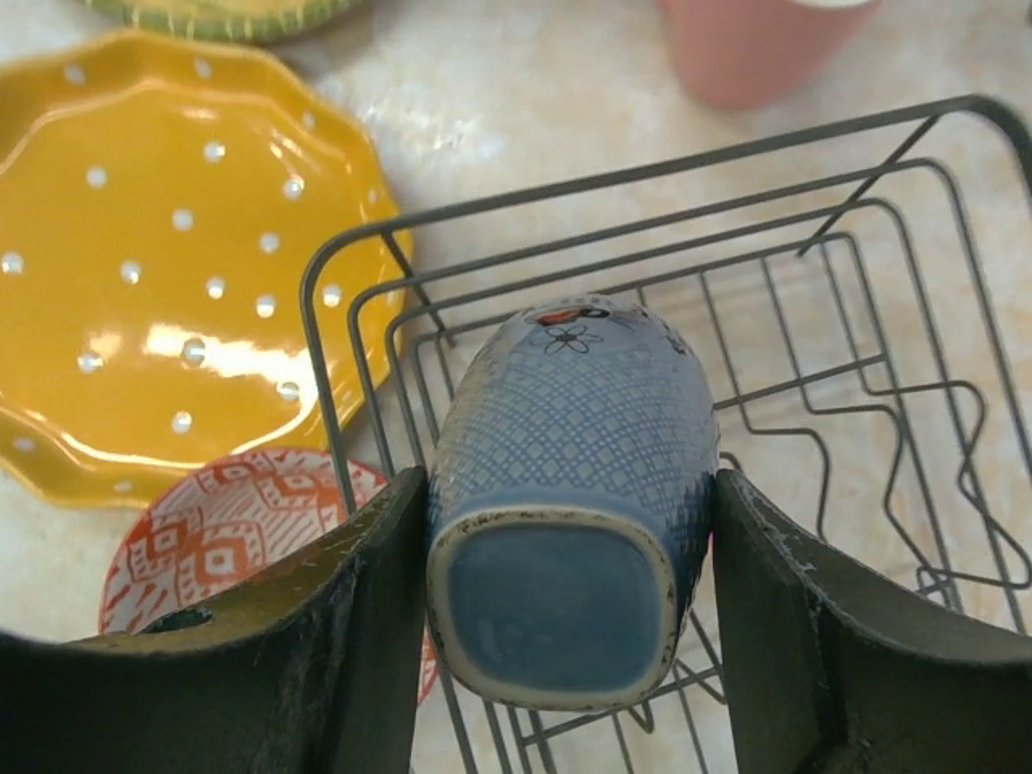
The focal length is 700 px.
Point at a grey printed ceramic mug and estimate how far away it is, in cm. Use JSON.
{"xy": [579, 434], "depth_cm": 12.1}
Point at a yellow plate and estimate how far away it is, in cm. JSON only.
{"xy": [142, 173], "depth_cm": 29.0}
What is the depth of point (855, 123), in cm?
23.1
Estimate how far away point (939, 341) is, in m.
0.355
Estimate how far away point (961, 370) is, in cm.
35.6
